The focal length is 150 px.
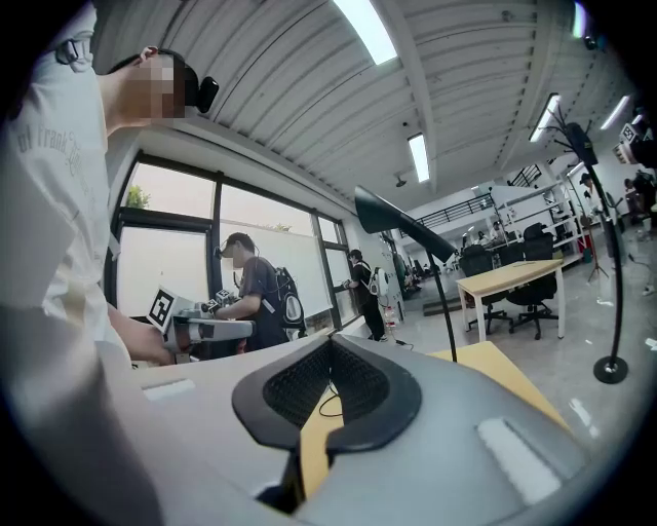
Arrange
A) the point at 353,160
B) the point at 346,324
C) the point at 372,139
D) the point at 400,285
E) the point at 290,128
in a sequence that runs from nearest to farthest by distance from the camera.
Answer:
the point at 290,128, the point at 372,139, the point at 353,160, the point at 346,324, the point at 400,285

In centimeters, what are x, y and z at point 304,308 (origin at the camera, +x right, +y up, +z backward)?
(-36.0, -65.8, -203.6)

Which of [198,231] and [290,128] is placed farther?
[290,128]

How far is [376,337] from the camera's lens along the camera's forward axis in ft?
7.64

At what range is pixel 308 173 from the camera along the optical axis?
222.8 cm

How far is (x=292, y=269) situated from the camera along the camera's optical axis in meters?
2.05

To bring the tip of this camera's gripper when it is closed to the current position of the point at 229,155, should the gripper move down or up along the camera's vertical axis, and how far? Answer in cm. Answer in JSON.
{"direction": "up", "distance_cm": 116.3}

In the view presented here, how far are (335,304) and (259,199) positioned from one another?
1946 millimetres

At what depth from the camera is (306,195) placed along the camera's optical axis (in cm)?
234.4

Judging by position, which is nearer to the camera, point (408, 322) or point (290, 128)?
point (290, 128)

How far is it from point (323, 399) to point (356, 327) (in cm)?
213.2

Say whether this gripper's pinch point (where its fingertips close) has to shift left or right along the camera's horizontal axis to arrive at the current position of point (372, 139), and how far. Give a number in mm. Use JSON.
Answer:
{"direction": "right", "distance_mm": 573}

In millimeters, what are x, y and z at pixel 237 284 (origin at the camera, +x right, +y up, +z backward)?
(-867, -220, -1305)

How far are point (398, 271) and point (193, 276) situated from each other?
4171 mm

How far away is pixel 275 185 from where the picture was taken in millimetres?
1945

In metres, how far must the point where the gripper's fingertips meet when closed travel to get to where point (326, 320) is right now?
2.43

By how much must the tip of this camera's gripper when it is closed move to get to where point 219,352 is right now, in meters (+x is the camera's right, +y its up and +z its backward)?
(-0.177, -0.100, -0.093)

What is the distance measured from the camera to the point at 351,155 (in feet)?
6.70

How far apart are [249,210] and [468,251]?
3121 millimetres

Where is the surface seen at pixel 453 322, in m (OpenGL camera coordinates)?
(2.080, -1.049, -2.123)

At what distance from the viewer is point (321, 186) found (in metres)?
2.45

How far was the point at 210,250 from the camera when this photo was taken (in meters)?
1.21

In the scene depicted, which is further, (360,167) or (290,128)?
(360,167)

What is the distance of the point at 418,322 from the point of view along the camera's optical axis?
8.917ft

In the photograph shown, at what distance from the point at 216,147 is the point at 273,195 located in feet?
3.32

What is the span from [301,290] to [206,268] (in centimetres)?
120.4

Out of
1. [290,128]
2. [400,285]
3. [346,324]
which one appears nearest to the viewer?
[290,128]
